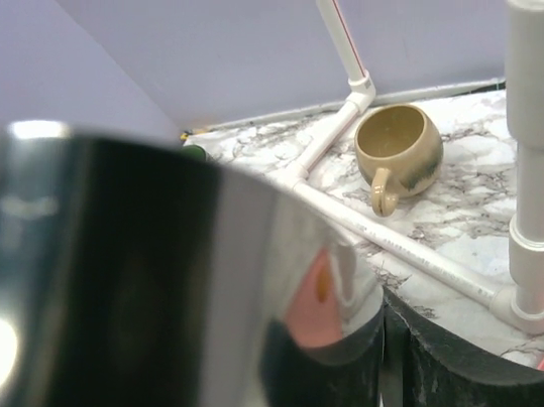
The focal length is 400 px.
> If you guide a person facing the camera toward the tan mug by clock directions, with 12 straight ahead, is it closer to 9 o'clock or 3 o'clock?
9 o'clock
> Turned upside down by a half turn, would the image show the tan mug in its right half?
no
